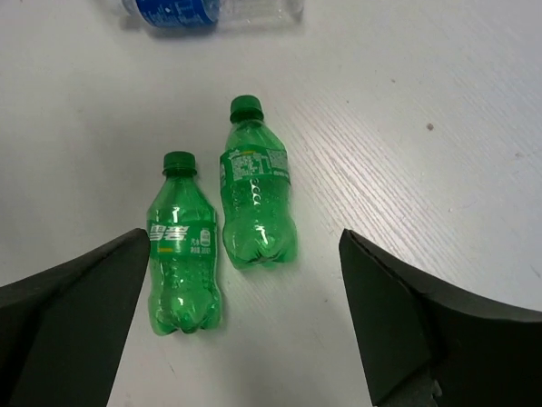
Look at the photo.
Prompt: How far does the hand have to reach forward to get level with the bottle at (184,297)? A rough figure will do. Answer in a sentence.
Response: The fingertips would draw even with the bottle at (184,297) after a forward move of 0.04 metres.

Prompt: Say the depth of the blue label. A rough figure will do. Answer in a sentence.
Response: From where the picture was taken, the blue label is about 0.35 metres away.

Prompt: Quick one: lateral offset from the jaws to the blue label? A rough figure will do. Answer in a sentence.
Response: The left/right displacement of the blue label relative to the tool tip is 0.08 metres to the left.

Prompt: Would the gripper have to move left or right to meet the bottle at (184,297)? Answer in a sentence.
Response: In this image, the bottle at (184,297) sits on the gripper's left.

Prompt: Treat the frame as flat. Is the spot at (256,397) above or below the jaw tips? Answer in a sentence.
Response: The spot at (256,397) appears below the jaw tips in the frame.

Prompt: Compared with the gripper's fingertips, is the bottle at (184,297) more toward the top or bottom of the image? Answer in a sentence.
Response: The bottle at (184,297) is closer to the bottom edge than the gripper's fingertips.

